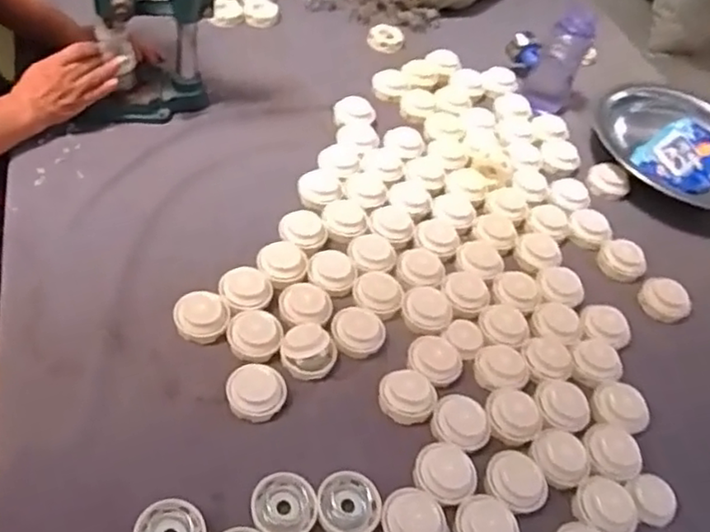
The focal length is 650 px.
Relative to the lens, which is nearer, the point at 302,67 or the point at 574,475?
the point at 574,475

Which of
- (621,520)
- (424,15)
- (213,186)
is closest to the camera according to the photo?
(621,520)

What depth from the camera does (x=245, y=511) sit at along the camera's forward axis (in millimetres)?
576

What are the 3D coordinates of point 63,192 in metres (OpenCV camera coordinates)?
(-0.362, -0.092, 0.785)

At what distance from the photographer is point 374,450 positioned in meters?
0.648

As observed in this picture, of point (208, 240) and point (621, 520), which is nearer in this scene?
point (621, 520)

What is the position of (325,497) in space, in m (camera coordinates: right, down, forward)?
(-0.029, 0.221, 0.611)

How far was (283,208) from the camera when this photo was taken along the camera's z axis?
82.0cm

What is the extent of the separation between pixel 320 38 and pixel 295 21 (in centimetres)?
5.9

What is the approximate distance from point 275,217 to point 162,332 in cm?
20.9

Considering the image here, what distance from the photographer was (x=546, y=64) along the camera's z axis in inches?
42.35

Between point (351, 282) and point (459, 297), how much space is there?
13.1 cm

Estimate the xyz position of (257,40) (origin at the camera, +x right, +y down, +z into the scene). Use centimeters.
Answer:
(-16.0, -36.6, 105.6)

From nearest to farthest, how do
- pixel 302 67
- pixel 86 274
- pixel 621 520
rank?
1. pixel 621 520
2. pixel 86 274
3. pixel 302 67

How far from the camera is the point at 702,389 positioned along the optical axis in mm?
841

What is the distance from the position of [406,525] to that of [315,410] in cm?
14.9

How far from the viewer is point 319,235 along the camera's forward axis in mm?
799

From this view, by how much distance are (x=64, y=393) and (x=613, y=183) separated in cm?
77.7

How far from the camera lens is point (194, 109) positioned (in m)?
0.916

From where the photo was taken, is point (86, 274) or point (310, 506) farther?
point (86, 274)

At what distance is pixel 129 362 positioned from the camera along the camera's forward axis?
0.671 meters

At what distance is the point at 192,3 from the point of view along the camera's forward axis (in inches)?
31.42

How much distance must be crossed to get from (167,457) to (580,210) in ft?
2.073
